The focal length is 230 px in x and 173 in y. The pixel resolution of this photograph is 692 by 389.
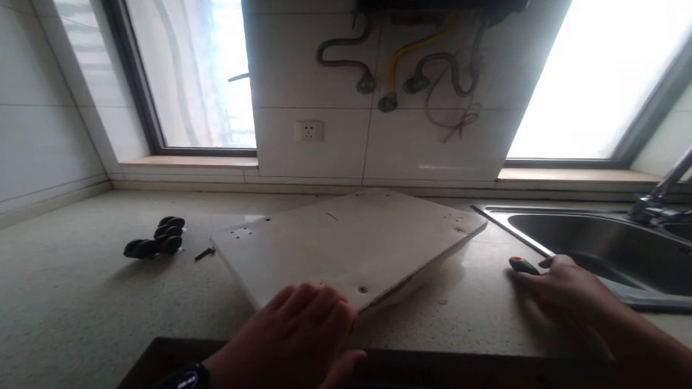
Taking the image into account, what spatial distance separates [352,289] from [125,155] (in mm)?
1071

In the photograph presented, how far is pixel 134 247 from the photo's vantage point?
16.41 inches

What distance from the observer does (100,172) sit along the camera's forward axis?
29.53 inches

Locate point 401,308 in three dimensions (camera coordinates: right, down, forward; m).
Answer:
(0.079, 0.227, 0.384)

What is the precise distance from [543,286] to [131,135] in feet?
4.319

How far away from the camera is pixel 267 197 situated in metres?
0.802

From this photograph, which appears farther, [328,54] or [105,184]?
[105,184]

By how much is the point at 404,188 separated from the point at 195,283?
0.696m

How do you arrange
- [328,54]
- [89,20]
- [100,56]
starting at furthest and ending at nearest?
[100,56] → [89,20] → [328,54]

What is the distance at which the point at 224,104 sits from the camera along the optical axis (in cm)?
137.9

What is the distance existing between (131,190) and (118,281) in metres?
0.620

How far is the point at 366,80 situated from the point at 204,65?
1.161 m

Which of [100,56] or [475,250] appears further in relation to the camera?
[100,56]

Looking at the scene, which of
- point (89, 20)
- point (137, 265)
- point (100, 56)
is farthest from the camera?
point (100, 56)

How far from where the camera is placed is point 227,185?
802 mm

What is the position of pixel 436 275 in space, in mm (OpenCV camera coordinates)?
(163, 195, 473)

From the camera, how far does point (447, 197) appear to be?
2.928ft

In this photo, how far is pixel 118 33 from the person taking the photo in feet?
2.082

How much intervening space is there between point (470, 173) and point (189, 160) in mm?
1009

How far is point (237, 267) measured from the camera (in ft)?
1.047

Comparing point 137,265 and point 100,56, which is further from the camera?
point 100,56

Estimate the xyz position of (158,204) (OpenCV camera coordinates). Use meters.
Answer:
(-0.614, 0.043, 0.692)

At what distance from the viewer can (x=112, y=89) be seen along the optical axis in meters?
0.732
